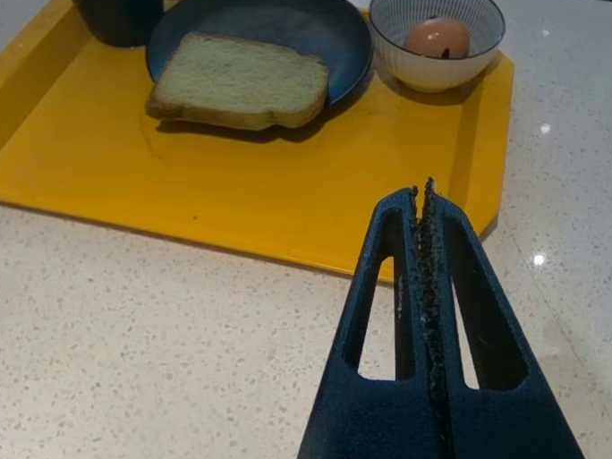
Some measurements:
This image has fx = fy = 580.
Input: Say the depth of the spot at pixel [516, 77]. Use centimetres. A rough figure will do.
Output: 52 cm
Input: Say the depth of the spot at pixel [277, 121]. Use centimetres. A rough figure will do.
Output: 46 cm
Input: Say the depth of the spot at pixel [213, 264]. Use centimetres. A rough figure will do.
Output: 41 cm
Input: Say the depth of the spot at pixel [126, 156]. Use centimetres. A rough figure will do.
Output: 48 cm
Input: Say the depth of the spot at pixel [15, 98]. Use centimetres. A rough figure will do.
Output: 50 cm
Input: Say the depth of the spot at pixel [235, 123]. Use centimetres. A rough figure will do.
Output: 46 cm
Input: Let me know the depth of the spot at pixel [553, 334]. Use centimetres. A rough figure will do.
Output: 37 cm
